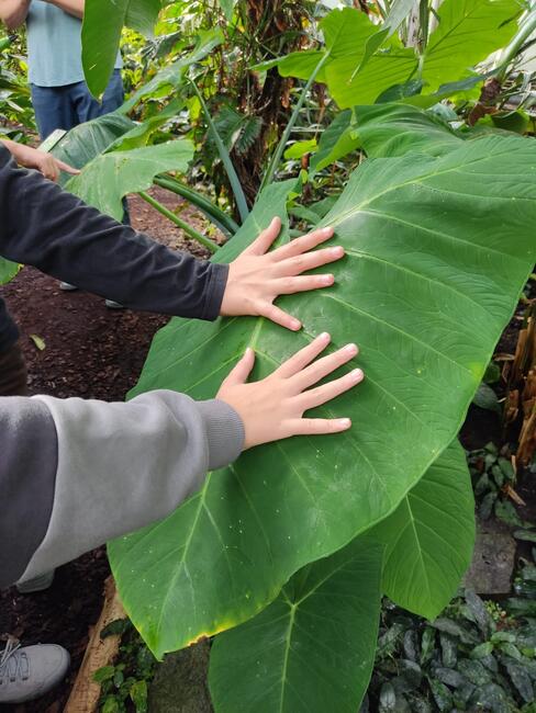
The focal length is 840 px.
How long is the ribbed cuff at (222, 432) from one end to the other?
about 7.4 centimetres

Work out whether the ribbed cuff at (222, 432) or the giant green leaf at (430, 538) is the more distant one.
the giant green leaf

